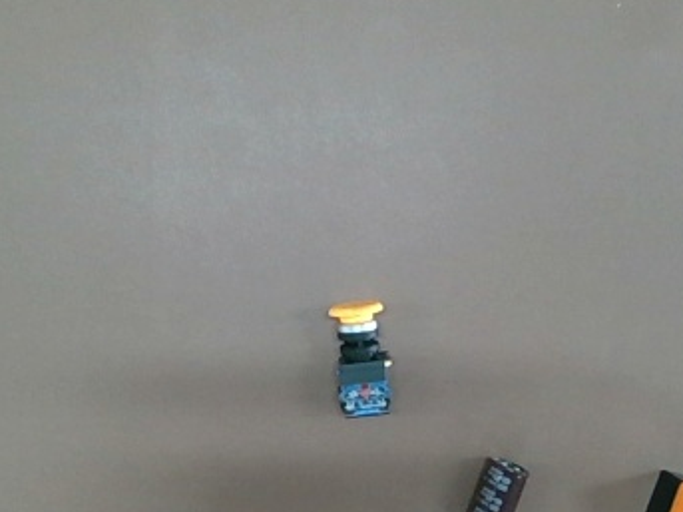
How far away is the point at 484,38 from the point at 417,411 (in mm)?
271

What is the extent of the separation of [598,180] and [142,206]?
329 mm

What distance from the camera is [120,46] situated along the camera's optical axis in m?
0.553

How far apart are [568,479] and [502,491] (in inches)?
2.51

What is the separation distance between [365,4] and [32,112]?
0.811 ft

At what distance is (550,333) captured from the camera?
0.575m

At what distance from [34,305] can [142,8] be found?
0.739 ft

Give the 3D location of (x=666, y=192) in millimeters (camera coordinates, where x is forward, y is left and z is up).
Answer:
(576, -234, 45)

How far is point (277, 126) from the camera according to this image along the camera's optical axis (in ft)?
1.838

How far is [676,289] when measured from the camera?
1.898ft

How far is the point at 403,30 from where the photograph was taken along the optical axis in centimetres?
56.3

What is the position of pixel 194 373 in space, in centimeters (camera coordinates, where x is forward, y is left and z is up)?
(56.2, 11.0, -8.7)

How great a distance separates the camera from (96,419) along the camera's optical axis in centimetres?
55.9

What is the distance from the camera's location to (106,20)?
1.812ft

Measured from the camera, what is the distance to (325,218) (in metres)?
0.564

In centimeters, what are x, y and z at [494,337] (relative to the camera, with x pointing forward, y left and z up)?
(57.3, -11.3, -6.1)

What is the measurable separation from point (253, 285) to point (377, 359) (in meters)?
0.105

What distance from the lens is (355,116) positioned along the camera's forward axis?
563mm
